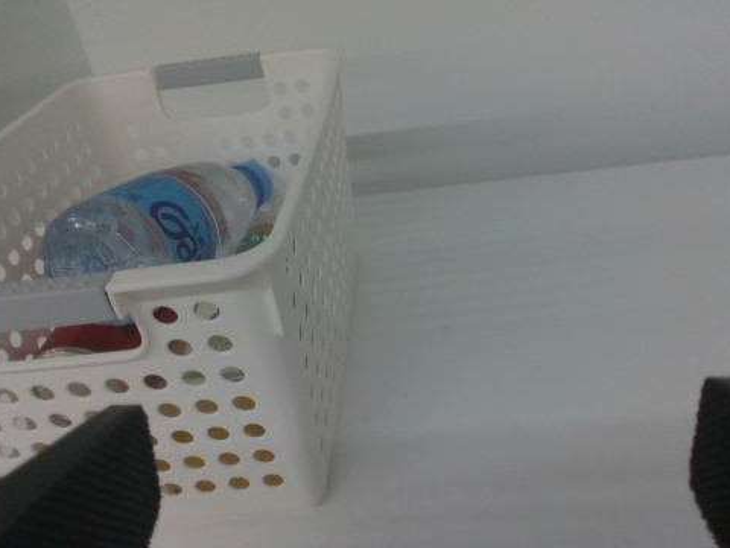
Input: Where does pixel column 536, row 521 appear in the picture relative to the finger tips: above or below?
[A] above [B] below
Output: B
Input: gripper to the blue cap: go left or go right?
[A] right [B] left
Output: B
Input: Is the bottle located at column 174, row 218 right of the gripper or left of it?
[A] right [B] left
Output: B
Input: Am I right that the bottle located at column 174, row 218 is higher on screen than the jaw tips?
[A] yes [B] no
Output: A
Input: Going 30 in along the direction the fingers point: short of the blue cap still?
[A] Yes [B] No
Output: B
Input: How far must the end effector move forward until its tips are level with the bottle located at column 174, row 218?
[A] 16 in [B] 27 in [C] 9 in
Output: C
